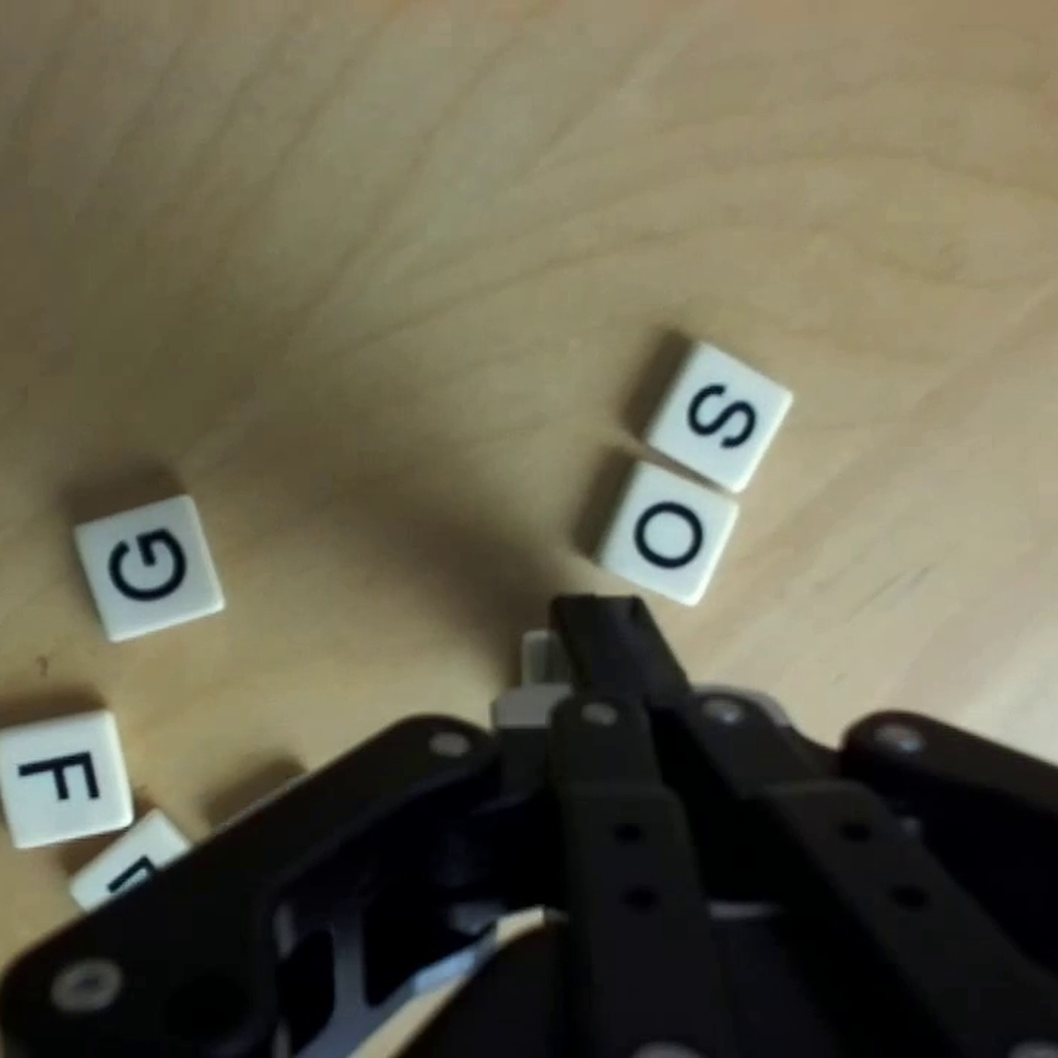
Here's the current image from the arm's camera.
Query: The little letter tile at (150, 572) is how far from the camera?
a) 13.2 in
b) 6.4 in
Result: b)
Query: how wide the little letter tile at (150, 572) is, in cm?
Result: 1.9 cm
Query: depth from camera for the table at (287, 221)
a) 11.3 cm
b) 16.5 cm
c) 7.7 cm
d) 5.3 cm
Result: b)
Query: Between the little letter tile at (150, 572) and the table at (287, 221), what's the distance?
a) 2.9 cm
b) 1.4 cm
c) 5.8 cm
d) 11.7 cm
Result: c)
